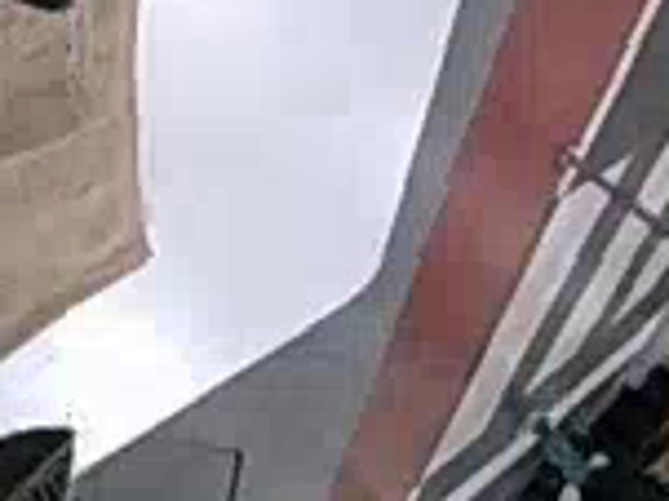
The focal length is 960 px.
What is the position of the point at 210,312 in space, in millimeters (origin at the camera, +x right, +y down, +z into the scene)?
(-74, 37, 599)

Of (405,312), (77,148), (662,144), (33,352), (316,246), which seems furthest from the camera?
(662,144)

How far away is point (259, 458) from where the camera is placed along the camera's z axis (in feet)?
10.743

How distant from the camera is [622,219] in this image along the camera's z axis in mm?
4782

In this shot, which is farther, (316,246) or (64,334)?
(316,246)

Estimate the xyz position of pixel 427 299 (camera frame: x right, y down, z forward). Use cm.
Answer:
(34.1, 17.3, 344.5)

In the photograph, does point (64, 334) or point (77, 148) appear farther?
point (64, 334)

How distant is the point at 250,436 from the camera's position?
3.085 m

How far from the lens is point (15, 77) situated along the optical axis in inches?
13.84

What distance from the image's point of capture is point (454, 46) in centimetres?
232.2

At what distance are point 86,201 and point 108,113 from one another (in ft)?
0.152

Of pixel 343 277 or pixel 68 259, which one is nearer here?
pixel 68 259

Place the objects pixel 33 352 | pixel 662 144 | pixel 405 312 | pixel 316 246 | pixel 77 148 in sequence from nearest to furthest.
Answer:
pixel 77 148
pixel 33 352
pixel 316 246
pixel 405 312
pixel 662 144

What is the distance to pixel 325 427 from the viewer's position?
11.738ft

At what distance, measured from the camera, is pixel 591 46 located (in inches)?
115.93

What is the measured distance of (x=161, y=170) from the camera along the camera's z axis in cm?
47.3

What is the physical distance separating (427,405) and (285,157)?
3979 mm

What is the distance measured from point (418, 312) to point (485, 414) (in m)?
2.202

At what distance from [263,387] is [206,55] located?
2.522 meters

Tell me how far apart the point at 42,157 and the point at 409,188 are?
7.669ft

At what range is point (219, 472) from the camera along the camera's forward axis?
3087 millimetres

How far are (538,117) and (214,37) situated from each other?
2.722m

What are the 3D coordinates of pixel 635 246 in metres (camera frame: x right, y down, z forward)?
(1.766, -0.026, 5.471)
